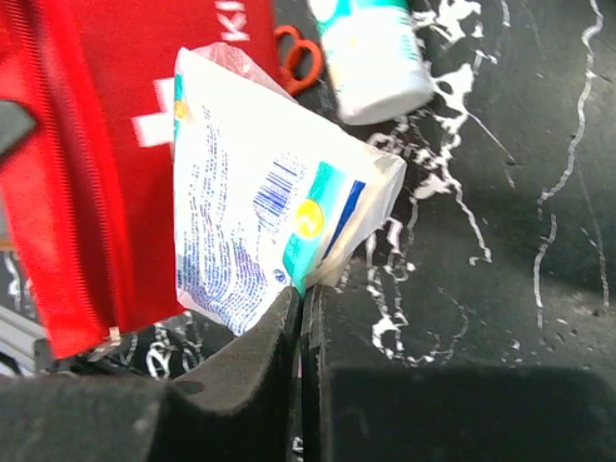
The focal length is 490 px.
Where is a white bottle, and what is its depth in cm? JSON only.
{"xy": [382, 82], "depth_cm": 21.7}
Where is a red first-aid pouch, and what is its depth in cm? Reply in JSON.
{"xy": [64, 25], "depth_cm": 17.3}
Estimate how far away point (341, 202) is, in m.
0.12
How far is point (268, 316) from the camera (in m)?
0.12
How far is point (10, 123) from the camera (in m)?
0.19
